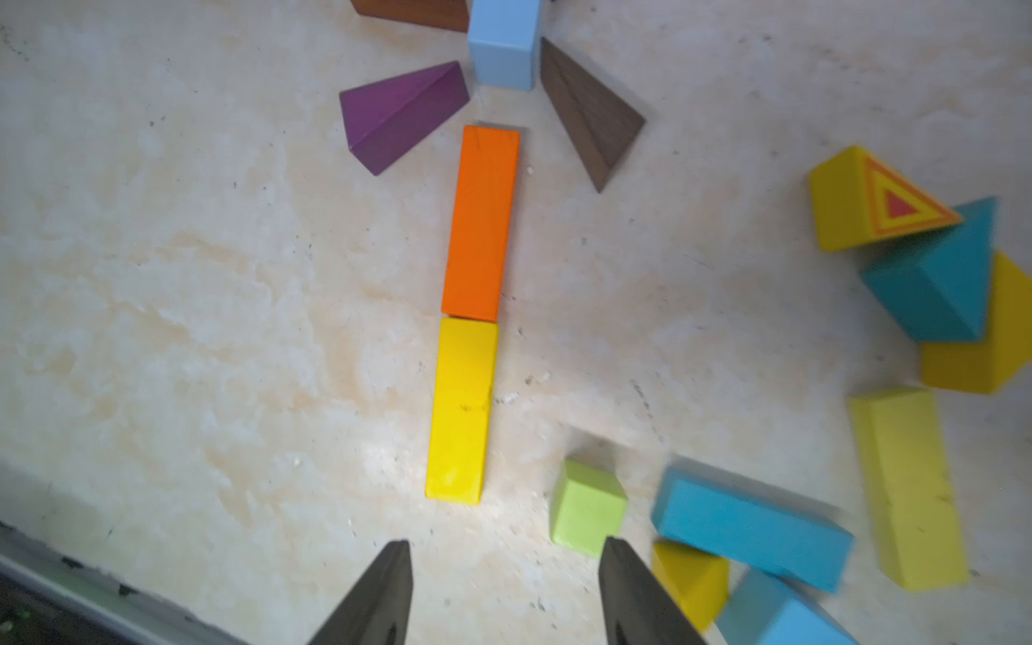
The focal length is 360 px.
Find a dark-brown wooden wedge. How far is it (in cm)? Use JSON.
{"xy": [592, 117], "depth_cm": 16.1}
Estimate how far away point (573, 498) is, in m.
0.169
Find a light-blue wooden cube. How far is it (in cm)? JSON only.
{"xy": [503, 45], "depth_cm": 16.3}
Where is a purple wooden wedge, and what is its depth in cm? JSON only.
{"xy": [398, 114], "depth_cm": 17.2}
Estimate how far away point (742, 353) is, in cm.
18.6
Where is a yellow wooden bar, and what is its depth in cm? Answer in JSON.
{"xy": [460, 411], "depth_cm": 18.5}
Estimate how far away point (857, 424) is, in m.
0.180
